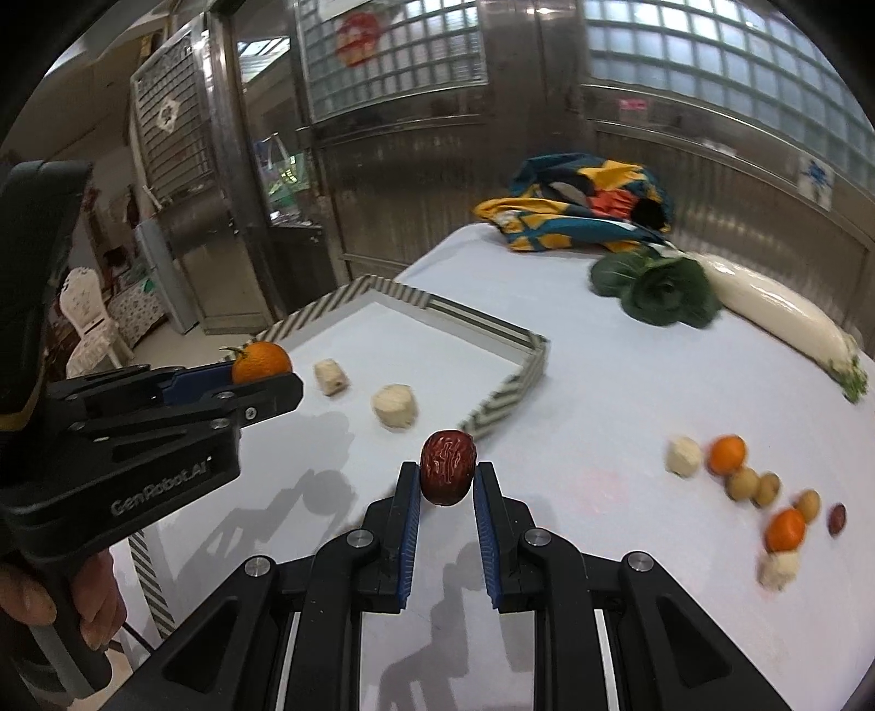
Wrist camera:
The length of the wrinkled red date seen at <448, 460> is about 1 inch.
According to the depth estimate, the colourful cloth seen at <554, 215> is 16 inches from the camera.
